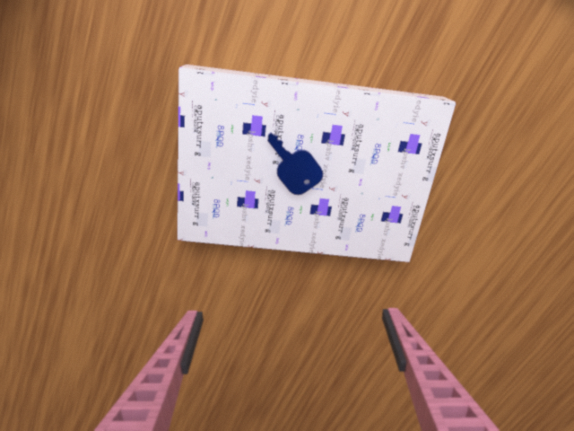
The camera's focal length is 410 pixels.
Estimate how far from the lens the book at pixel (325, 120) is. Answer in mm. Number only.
266
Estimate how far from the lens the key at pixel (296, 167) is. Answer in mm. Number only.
276
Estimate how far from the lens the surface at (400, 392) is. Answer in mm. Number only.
405
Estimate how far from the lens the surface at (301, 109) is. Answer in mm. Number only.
262
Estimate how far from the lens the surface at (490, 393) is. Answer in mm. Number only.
409
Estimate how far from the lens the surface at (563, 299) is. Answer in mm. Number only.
360
